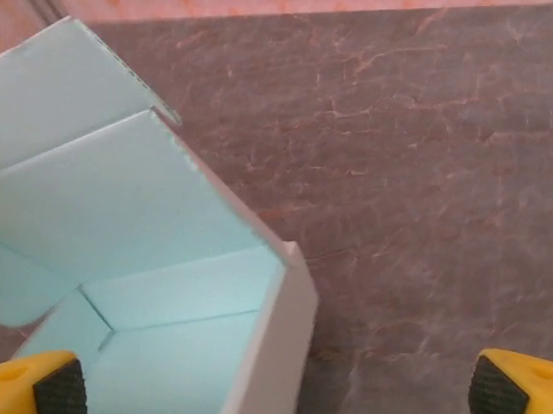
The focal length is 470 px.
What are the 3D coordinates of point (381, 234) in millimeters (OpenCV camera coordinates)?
(64, 17, 286)

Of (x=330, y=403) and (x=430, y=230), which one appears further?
(x=430, y=230)

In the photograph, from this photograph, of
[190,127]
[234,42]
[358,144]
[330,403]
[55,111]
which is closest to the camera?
[55,111]

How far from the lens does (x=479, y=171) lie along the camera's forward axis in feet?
0.954

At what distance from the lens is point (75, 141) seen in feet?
0.574

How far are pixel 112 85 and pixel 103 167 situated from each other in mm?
47

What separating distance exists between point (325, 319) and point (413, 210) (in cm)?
8.7

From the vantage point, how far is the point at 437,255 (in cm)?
26.5

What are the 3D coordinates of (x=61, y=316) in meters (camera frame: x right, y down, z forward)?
(-0.127, 0.065, 0.275)

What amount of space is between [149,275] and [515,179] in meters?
0.222

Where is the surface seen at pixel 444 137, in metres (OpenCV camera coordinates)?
(0.115, -0.047, 0.317)

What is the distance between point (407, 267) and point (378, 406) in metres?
0.078

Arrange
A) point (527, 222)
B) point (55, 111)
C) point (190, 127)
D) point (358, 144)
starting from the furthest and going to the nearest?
point (190, 127)
point (358, 144)
point (527, 222)
point (55, 111)

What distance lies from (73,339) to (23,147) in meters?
0.144

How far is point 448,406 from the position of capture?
216mm

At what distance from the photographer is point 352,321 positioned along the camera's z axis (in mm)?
258

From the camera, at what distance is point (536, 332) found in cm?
22.3

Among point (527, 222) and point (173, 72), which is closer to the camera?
point (527, 222)

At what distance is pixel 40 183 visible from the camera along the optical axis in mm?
198

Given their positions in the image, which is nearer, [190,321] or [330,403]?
[330,403]

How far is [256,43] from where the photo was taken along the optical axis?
0.483 meters

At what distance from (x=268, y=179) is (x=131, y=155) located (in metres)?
0.177

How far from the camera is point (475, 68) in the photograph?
0.349m
